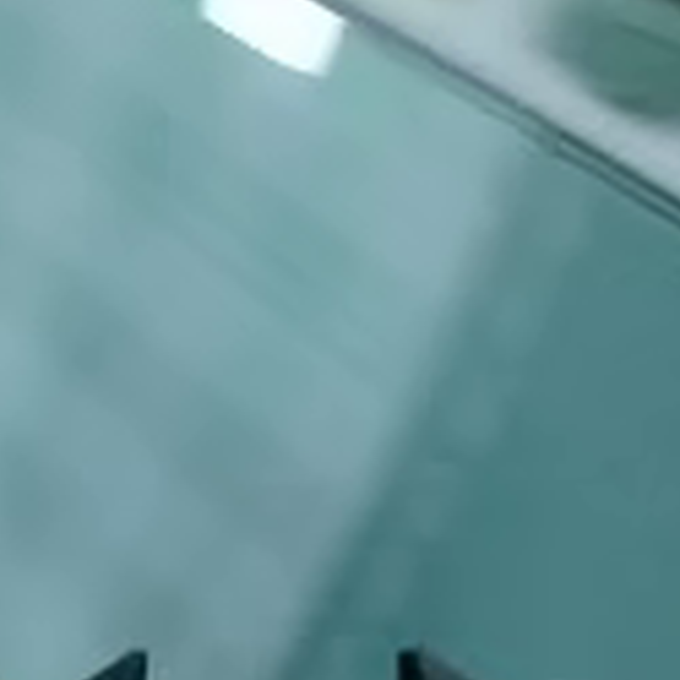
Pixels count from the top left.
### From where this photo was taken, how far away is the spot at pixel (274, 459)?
456 mm

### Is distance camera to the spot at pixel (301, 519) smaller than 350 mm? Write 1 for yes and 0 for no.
0

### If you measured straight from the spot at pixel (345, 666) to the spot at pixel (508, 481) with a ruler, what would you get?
89 mm

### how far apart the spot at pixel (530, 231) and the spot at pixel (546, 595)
120 mm

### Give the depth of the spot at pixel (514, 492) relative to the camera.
412 mm

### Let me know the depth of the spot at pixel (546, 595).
402 mm

